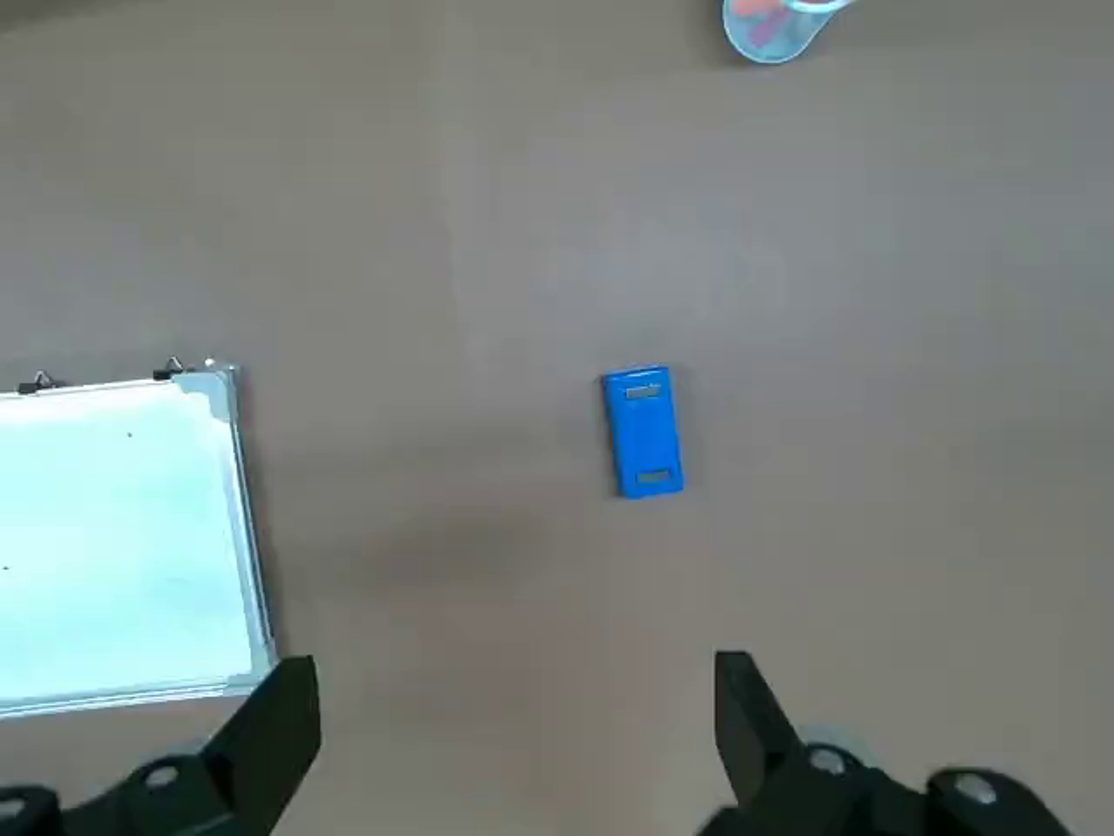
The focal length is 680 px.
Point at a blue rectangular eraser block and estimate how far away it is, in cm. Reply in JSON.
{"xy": [639, 392], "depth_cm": 56.4}
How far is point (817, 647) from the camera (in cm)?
62.1
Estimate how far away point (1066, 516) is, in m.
0.609
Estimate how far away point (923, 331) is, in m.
0.590
